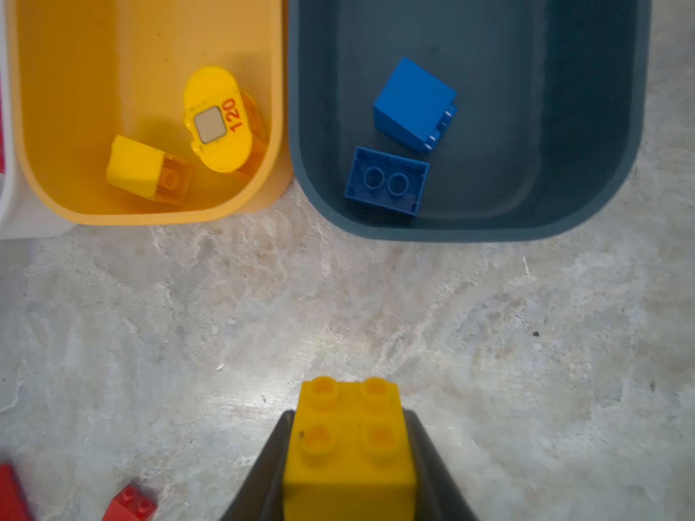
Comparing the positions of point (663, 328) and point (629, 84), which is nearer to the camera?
point (629, 84)

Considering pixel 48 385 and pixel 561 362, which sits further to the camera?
pixel 48 385

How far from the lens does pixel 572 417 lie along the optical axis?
20.0 centimetres

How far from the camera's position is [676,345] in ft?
0.622

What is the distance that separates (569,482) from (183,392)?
29.3 cm

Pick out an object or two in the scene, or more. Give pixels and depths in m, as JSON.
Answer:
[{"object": "small yellow brick", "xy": [143, 169], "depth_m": 0.196}]

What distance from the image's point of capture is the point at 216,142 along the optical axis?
0.616ft

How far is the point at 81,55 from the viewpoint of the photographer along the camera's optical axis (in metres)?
0.202

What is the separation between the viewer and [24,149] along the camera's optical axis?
6.76 inches

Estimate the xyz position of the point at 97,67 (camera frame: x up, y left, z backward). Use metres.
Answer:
(0.133, 0.182, -0.214)

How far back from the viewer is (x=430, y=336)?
210 millimetres

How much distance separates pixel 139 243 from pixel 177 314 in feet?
0.204

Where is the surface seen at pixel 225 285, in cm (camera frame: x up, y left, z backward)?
(-1.8, 9.6, -23.0)

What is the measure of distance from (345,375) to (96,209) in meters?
0.195

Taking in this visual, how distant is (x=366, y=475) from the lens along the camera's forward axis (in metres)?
0.064

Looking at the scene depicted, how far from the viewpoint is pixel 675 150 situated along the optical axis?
0.185 m

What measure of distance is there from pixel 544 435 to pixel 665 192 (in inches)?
6.68

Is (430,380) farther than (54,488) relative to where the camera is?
No
